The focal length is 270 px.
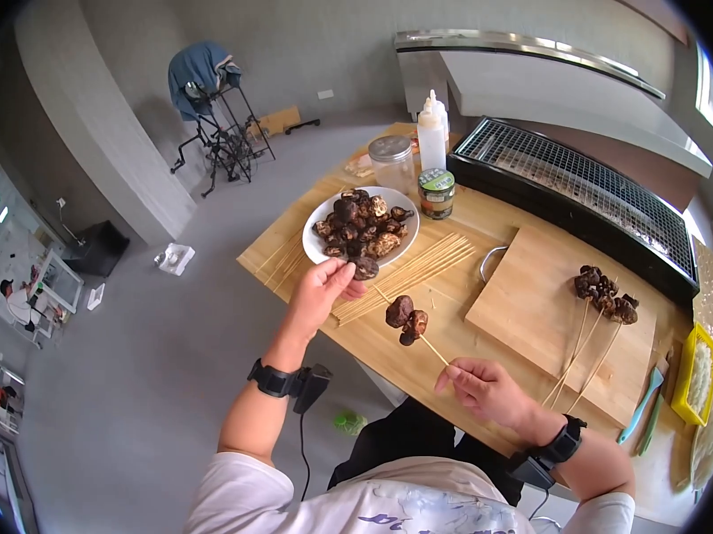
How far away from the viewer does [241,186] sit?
2151 mm

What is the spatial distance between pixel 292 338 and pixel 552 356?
1.082 feet

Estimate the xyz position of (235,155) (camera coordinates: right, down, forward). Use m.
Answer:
(-1.151, -1.081, 2.290)

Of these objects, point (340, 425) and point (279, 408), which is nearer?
point (279, 408)

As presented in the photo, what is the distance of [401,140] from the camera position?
0.48 m

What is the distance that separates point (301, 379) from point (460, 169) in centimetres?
45.8

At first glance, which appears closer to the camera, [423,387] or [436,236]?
[423,387]

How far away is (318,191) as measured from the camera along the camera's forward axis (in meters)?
0.60

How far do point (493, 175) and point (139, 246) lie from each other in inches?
101.97

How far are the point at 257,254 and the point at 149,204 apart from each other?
1838 mm

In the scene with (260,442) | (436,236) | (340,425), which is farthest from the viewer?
(340,425)

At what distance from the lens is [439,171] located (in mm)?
442

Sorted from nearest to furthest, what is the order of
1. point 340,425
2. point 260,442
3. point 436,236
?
point 260,442 < point 436,236 < point 340,425

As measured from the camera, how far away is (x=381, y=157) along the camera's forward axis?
47.4 centimetres

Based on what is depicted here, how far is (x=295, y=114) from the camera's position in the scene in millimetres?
2522

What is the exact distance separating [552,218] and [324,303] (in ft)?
1.37

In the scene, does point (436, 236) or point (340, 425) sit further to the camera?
point (340, 425)

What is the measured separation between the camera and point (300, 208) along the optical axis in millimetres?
582

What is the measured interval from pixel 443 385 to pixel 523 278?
201 mm

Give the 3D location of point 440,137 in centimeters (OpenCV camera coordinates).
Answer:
(15.1, -23.0, 43.1)

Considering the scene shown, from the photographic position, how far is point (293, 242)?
1.708ft

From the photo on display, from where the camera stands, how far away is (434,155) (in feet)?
1.49

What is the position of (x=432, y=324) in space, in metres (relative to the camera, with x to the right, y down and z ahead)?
(0.105, 0.079, 0.360)
